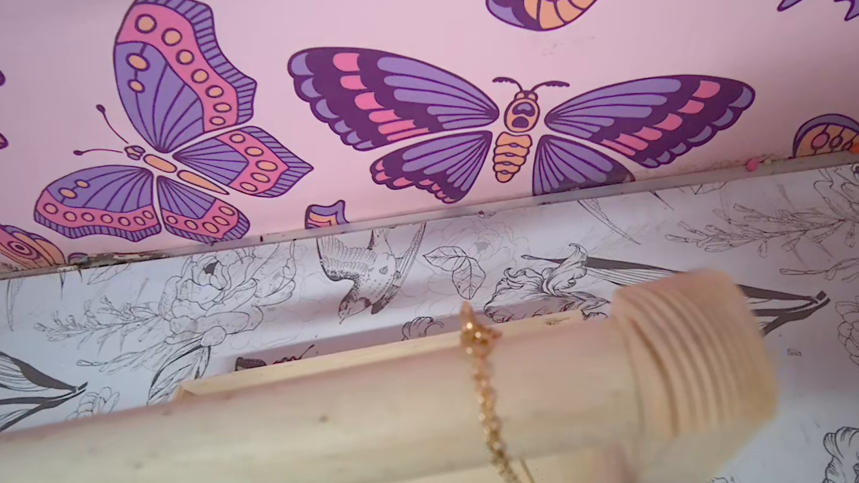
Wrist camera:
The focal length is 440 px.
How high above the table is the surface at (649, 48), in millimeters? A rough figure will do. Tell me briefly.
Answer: The surface at (649, 48) is 108 mm above the table.
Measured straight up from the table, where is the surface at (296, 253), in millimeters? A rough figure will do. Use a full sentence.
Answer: Measured up from the table, the surface at (296, 253) is at 0 mm.
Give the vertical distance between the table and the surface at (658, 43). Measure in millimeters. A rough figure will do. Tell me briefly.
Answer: The surface at (658, 43) is 111 mm above the table.
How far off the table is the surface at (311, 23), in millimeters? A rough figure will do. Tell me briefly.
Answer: The surface at (311, 23) is 166 mm above the table.
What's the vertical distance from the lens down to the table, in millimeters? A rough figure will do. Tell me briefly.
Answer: The camera is 307 mm above the table.
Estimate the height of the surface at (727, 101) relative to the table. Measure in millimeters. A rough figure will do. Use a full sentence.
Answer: Relative to the table, the height of the surface at (727, 101) is 53 mm.
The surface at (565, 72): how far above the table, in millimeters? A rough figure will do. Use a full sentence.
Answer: Relative to the table, the height of the surface at (565, 72) is 100 mm.
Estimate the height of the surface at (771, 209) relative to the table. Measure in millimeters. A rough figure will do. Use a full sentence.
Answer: Relative to the table, the height of the surface at (771, 209) is 0 mm.
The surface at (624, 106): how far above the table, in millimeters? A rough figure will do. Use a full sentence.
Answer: Relative to the table, the height of the surface at (624, 106) is 63 mm.
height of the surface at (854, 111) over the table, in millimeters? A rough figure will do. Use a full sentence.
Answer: Measured up from the table, the surface at (854, 111) is at 24 mm.
